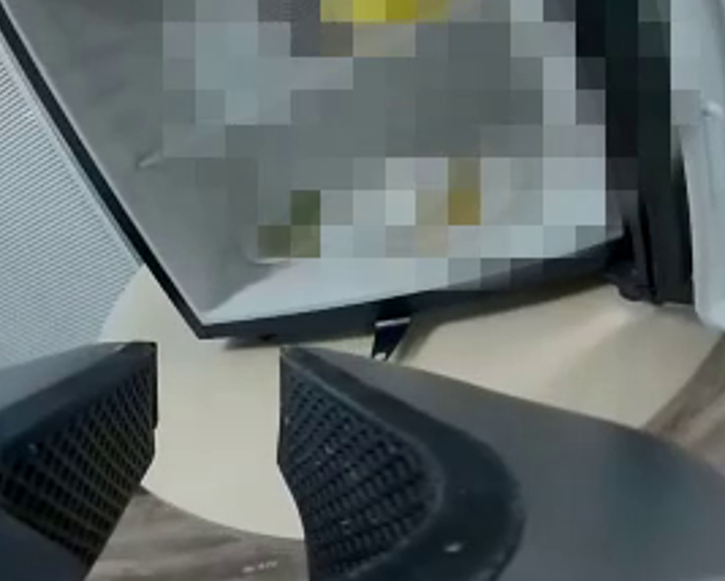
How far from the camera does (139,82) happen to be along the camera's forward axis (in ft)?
1.166

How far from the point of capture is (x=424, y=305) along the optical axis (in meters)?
0.354

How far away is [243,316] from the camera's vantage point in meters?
0.405

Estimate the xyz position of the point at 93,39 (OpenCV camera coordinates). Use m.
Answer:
(-0.263, -0.246, 0.296)

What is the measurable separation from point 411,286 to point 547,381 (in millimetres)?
119

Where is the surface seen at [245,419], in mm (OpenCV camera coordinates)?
(-97, 118, 370)

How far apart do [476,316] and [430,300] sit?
0.142ft

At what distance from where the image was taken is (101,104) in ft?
1.010

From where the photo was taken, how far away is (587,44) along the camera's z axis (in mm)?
183

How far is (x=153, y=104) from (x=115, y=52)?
0.073m

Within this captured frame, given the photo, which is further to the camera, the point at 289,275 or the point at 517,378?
the point at 289,275

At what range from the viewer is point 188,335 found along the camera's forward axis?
0.506 m

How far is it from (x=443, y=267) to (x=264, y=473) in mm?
207

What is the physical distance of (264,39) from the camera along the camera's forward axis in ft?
1.304

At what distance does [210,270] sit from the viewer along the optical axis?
43.0 cm

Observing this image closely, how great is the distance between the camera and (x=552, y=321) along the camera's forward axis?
324 mm

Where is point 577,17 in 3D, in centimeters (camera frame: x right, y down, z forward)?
(11.6, -12.1, 17.6)

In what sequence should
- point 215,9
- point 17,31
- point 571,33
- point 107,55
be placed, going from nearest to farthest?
point 571,33
point 17,31
point 107,55
point 215,9

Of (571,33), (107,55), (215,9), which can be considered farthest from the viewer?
(215,9)

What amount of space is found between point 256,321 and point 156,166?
7.47 inches

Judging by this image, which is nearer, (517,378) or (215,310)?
(517,378)

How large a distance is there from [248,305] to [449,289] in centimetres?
19.4

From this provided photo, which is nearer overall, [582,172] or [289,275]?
[582,172]
